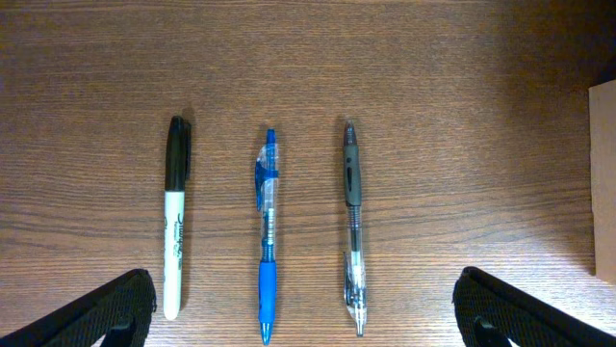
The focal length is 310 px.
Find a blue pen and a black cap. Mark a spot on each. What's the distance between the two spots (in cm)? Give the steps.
Blue pen: at (266, 168), depth ≈ 20.9 cm
Black cap: at (178, 140), depth ≈ 20.7 cm
Difference in the image plane ≈ 6.1 cm
Depth difference = 20.9 - 20.7 = 0.2 cm
Distance = sqrt(difference in the image plane^2 + depth difference^2) = sqrt(6.1^2 + 0.2^2) = 6.1 cm
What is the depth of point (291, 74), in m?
0.218
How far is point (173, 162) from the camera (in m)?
0.206
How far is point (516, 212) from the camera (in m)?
0.216
